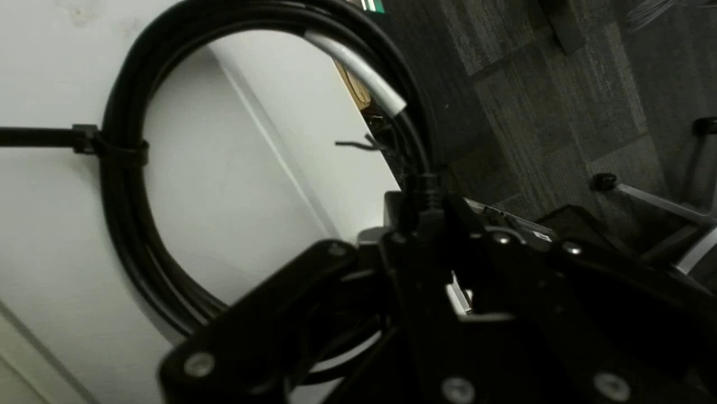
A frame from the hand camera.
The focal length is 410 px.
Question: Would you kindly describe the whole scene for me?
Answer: A coiled black cable, held with a cable tie, appears in front of a white surface on the left. Dark gripper parts with visible screws fill the lower part of the view. On the right there is a dark grey patterned floor with part of a wheeled base, probably from a chair.

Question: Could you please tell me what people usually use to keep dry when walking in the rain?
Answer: An umbrella or a raincoat.

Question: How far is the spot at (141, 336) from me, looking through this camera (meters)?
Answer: Close to 0.217 metres.

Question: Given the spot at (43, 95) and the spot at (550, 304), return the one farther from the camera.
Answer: The spot at (43, 95) is deeper.

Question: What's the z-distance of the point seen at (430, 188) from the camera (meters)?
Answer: 0.152 metres.

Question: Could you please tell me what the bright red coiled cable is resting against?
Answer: The coiled cable is black, against a white surface.

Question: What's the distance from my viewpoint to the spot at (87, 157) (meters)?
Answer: It's roughly 0.190 metres from the lens.

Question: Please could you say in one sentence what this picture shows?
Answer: It shows a tied coil of black cable by a white surface, with black gripper parts in the foreground and a dark floor beyond.

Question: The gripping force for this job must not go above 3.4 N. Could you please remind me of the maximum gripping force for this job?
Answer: The maximum gripping force is 3.4 N.

